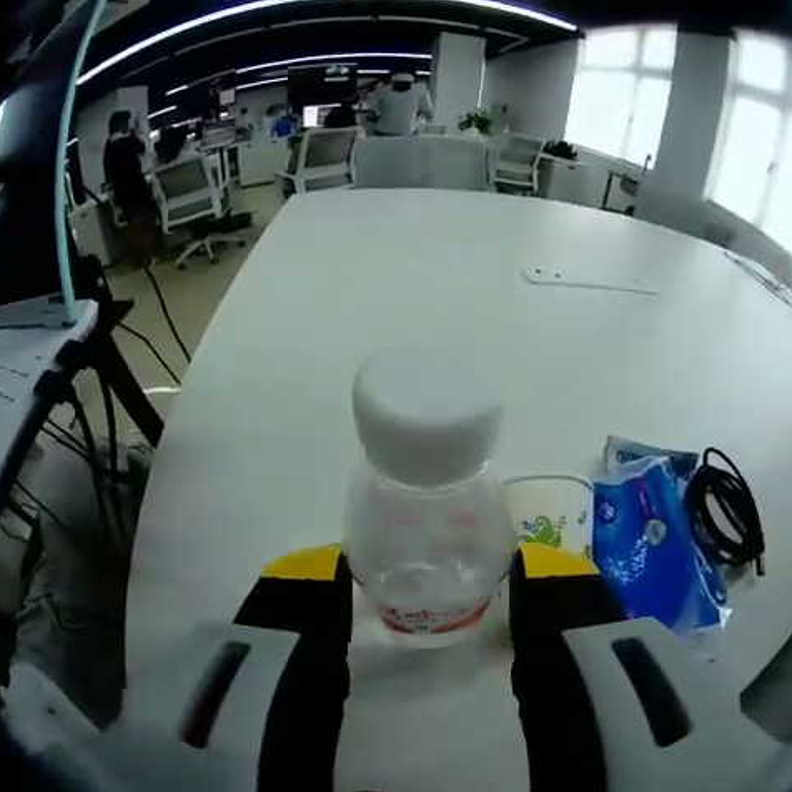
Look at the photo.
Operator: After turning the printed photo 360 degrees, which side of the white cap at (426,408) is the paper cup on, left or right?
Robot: right
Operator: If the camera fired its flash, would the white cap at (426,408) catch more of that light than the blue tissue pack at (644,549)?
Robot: yes
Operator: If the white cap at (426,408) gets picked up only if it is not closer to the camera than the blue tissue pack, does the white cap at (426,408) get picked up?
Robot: no
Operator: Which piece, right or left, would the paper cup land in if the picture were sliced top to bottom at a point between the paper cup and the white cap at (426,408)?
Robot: right
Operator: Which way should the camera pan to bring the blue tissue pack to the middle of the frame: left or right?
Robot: right
